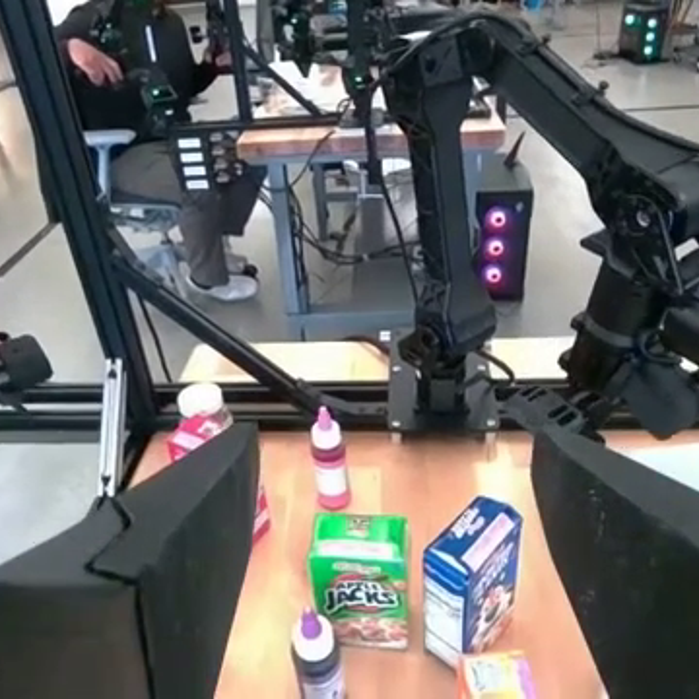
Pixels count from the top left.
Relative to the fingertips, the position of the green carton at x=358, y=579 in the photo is lower.
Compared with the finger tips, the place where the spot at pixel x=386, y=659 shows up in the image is lower.
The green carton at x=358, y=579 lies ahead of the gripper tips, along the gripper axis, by 28 centimeters.
